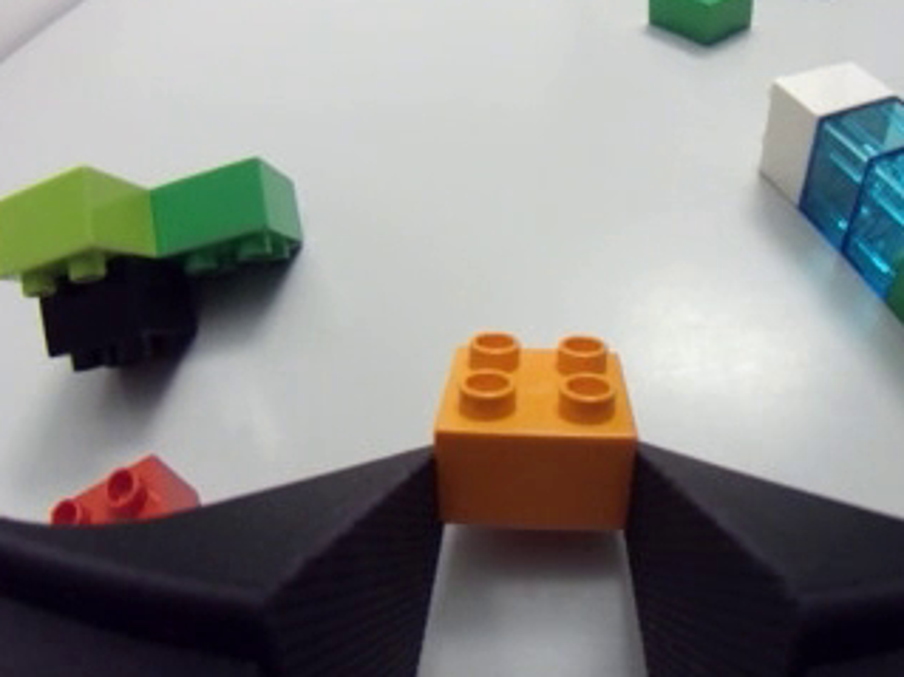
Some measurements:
Does a tool sliding straight from the small white brick seen at (826,92) to the orange brick seen at (537,412) move toward the image's right edge? -> no
If this photo is mirrored horizontally, which side of the orange brick seen at (537,412) will the small white brick seen at (826,92) be on, left or right? -> left
Would an on-camera flash light the orange brick seen at (537,412) less strongly than the small white brick seen at (826,92)? -> no
To drag a selection box from the center of the orange brick seen at (537,412) to the center of the small white brick seen at (826,92) in top-origin pixel coordinates, would the y displacement be negative or positive? -> negative
Sorting the small white brick seen at (826,92) and the orange brick seen at (537,412) by pixel row counted from the top, largest first, which ends up first in the list: the small white brick seen at (826,92) or the orange brick seen at (537,412)? -> the orange brick
